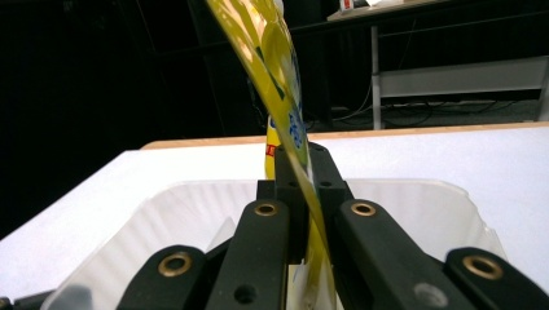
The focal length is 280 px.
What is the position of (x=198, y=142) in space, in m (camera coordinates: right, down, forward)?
(-0.157, -0.025, 0.589)

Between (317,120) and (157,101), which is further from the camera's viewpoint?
(317,120)

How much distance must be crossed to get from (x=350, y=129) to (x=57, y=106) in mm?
1507

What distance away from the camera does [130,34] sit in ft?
4.152

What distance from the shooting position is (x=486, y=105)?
173.4cm

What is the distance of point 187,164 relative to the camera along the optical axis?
1.555 feet

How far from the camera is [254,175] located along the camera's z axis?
1.313ft

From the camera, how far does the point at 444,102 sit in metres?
1.830

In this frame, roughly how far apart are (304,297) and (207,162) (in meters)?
0.402

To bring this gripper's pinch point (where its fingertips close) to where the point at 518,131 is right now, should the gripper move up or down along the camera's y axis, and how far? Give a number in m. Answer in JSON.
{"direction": "up", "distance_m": 0.037}

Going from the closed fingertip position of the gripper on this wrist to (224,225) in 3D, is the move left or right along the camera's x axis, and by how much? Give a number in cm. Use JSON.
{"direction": "left", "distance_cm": 5.2}

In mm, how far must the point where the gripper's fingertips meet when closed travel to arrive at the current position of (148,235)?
167

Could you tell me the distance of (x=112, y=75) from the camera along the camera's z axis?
1.264 metres

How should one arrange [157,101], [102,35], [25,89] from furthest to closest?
[157,101]
[102,35]
[25,89]

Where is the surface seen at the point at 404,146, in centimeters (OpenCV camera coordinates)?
(17.8, -1.1, 38.2)

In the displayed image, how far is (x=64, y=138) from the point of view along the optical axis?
3.557 feet

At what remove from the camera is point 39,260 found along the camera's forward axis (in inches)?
13.47

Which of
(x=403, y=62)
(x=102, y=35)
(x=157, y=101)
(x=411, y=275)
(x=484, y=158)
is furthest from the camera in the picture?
(x=403, y=62)

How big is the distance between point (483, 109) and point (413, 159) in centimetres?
176.7

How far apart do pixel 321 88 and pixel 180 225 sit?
153.2 centimetres

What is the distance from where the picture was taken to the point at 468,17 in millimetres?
1427

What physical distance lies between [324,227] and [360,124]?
1.845 metres

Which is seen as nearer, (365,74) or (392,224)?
(392,224)

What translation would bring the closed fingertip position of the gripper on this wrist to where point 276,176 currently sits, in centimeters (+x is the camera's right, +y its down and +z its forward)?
(-0.8, 0.0, -2.5)

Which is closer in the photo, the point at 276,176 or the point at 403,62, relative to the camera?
the point at 276,176

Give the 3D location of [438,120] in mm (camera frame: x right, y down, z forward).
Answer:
(1000, -207, 1704)

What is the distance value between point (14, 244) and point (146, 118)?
1.134m
